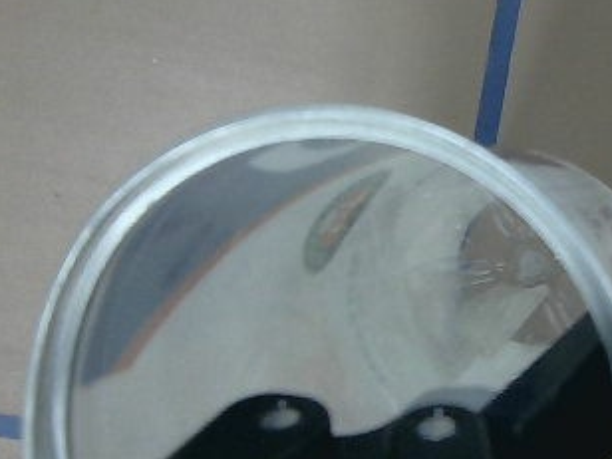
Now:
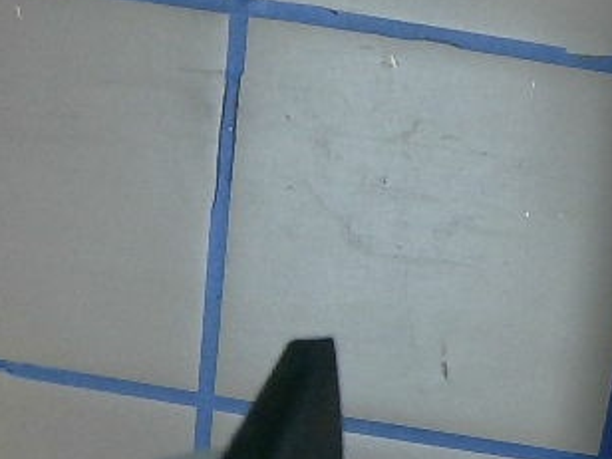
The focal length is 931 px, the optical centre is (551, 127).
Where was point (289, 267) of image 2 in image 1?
out of view
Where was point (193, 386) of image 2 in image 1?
out of view
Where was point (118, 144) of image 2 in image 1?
out of view
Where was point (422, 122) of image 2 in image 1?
out of view
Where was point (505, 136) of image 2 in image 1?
out of view
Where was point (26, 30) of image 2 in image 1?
out of view
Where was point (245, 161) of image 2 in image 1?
out of view
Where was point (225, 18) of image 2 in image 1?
out of view
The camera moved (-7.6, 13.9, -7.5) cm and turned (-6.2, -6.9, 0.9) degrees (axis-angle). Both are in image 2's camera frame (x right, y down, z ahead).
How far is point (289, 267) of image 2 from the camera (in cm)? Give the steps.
In image 1: out of view, so can't triangulate
Depth by eye ≈ 52.9 cm
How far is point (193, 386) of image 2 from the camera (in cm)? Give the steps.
In image 1: out of view, so can't triangulate
Depth by eye ≈ 54.8 cm
